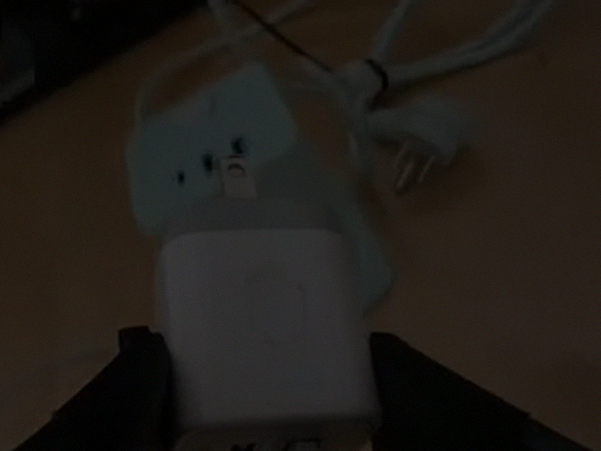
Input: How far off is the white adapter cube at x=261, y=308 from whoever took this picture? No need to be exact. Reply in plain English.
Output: Estimated at 4 inches.
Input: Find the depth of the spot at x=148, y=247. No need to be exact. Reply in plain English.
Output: Estimated at 14 inches.
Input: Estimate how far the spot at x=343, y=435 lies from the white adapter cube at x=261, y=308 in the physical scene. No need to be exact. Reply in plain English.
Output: Roughly 1 inch in a straight line.
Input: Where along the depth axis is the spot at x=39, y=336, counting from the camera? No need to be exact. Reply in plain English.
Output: I'd say 14 inches.
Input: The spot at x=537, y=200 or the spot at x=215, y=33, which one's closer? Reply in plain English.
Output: The spot at x=537, y=200 is nearer the lens.
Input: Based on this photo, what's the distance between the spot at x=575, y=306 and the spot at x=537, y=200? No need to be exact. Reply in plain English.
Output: roughly 2 inches
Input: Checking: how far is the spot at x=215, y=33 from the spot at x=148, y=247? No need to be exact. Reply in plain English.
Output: That's roughly 8 inches.
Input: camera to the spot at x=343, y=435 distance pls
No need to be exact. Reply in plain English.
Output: Roughly 4 inches.
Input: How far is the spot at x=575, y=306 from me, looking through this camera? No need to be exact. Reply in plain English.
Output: 10 inches.
